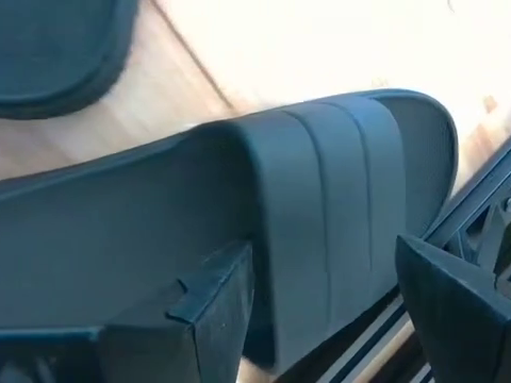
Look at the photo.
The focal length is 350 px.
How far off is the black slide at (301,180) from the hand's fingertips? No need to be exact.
1 inch, roughly.
